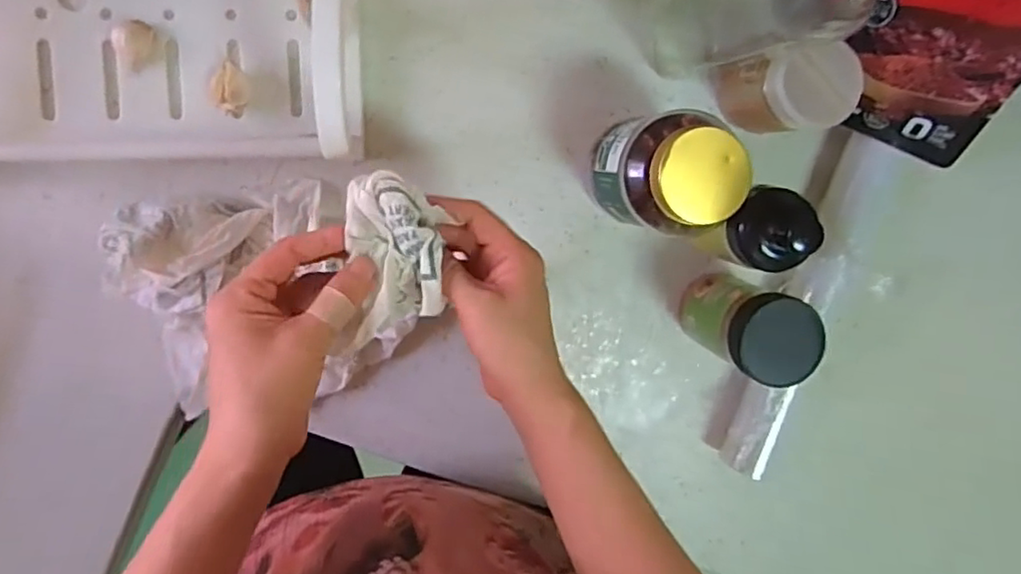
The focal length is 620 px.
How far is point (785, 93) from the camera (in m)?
0.44
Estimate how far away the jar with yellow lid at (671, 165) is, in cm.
44.9
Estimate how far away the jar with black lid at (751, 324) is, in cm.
47.8
